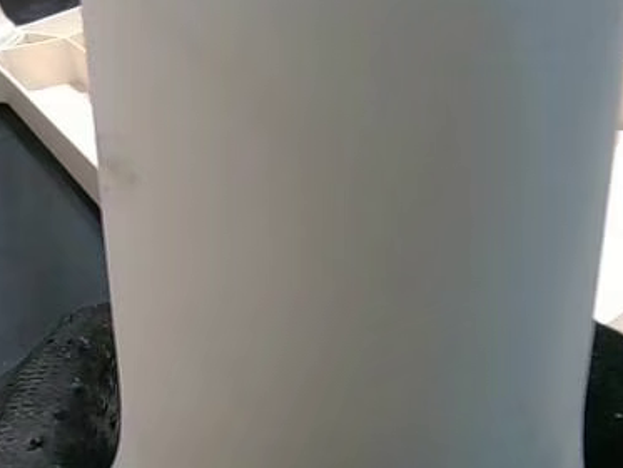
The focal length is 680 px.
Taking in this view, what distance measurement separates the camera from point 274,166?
55 mm

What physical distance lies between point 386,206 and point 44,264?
293mm

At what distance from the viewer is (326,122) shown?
0.175ft

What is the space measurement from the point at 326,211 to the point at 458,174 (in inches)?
0.43

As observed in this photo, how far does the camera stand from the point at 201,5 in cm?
5.3

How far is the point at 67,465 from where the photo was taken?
2.36 inches

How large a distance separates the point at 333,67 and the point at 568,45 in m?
0.020

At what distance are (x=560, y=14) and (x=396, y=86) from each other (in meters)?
0.014

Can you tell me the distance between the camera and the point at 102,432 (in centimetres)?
6.6

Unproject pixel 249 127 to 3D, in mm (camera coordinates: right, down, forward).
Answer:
(-5, -8, 54)

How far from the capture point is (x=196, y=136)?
5.6 centimetres

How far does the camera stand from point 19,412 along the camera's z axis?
6.2 cm

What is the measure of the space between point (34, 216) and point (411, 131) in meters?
0.332

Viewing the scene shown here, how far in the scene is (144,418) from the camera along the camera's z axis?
0.190ft

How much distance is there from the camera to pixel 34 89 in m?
0.452

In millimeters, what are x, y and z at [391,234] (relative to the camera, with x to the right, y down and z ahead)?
(7, 0, 56)

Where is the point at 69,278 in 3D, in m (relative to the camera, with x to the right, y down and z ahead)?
(-0.111, 0.020, 0.306)
